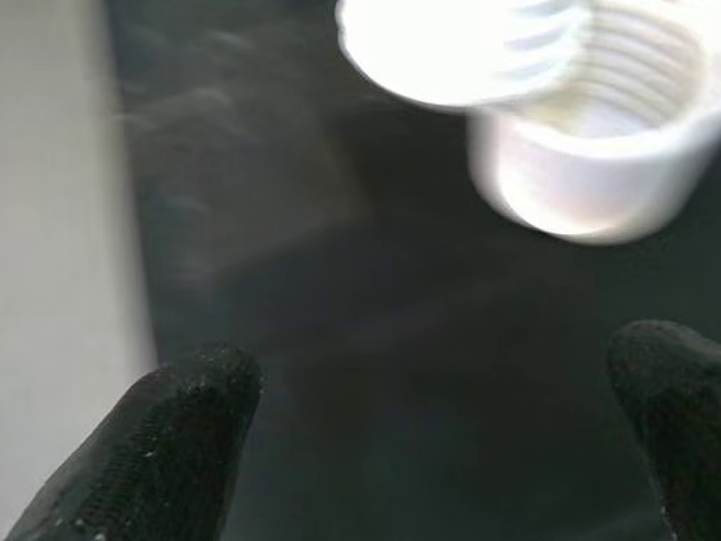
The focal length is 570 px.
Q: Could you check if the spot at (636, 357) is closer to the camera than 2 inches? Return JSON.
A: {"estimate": false}
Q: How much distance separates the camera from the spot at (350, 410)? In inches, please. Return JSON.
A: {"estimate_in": 8}
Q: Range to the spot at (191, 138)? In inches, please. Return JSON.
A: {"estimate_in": 11}
